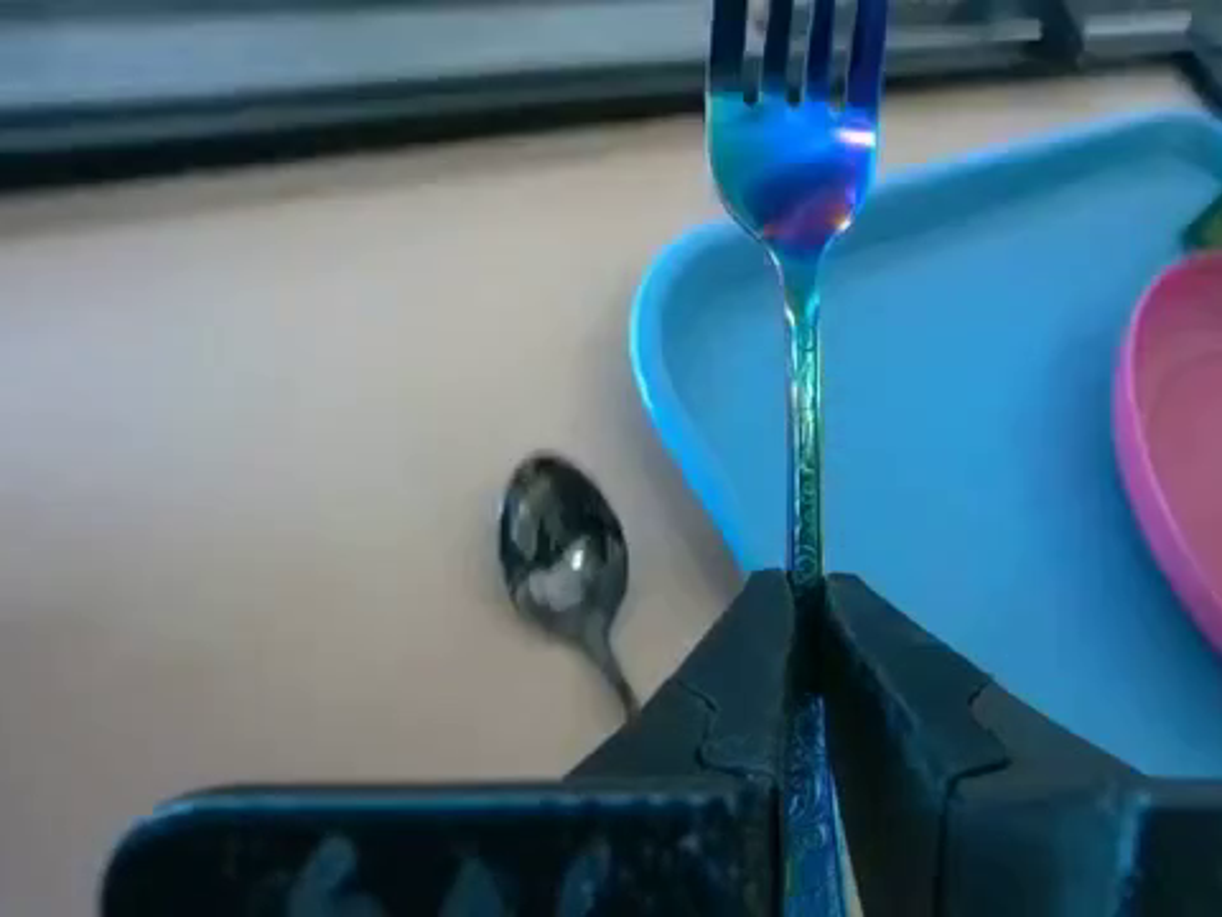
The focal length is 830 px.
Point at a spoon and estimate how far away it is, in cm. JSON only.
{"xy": [561, 546], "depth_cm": 26.7}
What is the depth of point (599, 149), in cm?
38.6
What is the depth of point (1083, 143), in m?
0.460
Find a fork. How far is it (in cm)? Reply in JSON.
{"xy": [787, 128], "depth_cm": 11.4}
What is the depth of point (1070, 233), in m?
0.458
